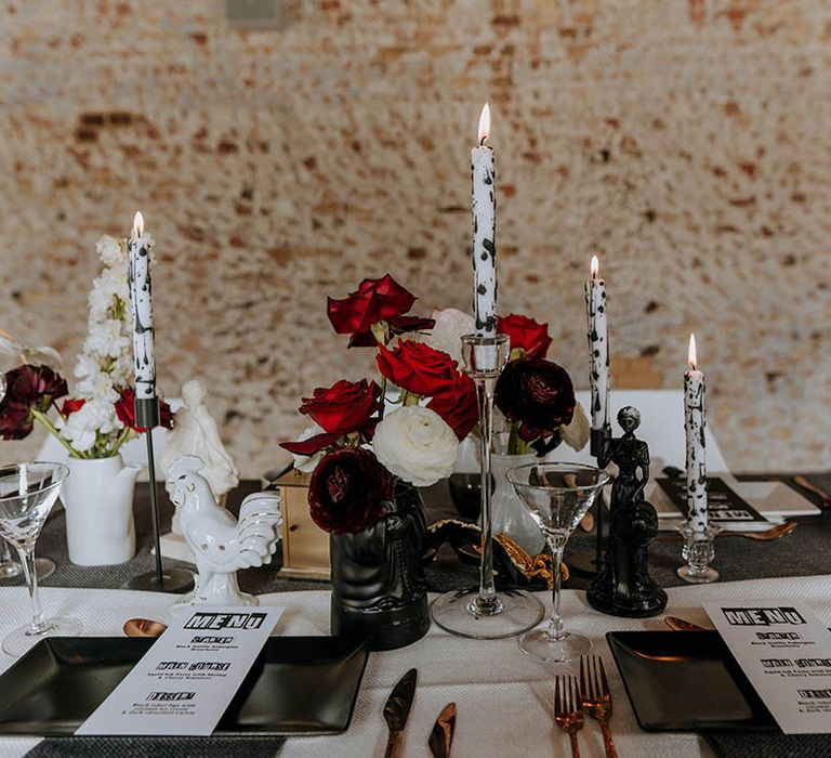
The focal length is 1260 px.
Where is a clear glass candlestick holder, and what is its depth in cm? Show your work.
Position in the image: (485, 599)
Endpoints: (483, 335), (487, 638)
Span in the image = sqrt((487 - 483)^2 + (638 - 335)^2) = 303 px
Real span: about 28.3 cm
Distance = focal length * real span / span in the image = 1260 * 28.3 / 303 = 117.7 cm
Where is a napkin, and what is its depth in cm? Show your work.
Position in the image: (156, 747)
Endpoints: (26, 754), (279, 747)
Span in the image = sqrt((279 - 26)^2 + (754 - 747)^2) = 253 px
Real span: about 19.6 cm
Distance = focal length * real span / span in the image = 1260 * 19.6 / 253 = 97.6 cm
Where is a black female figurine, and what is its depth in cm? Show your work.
Position in the image: (628, 531)
Endpoints: (628, 615), (630, 405)
Span in the image = sqrt((630 - 628)^2 + (615 - 405)^2) = 210 px
Real span: about 19.9 cm
Distance = focal length * real span / span in the image = 1260 * 19.9 / 210 = 119.4 cm
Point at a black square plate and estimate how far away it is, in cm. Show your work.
Position in the image: (686, 683)
Endpoints: (606, 638), (777, 727)
Span in the image = sqrt((777 - 606)^2 + (727 - 638)^2) = 193 px
Real span: about 15.8 cm
Distance = focal length * real span / span in the image = 1260 * 15.8 / 193 = 103.2 cm
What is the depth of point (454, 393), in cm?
116.1
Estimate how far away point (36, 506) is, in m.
1.166
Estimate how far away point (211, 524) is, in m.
1.174
